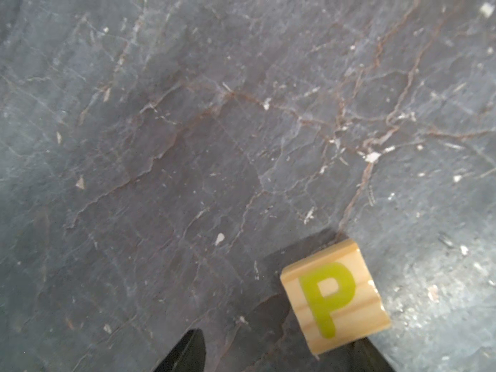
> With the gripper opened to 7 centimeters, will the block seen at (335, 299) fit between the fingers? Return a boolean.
true
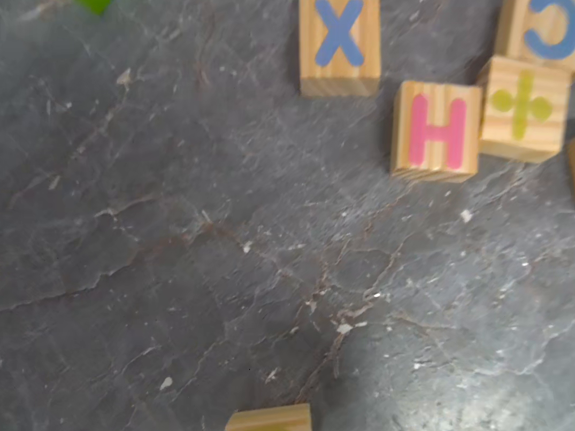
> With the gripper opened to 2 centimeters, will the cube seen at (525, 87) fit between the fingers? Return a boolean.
false
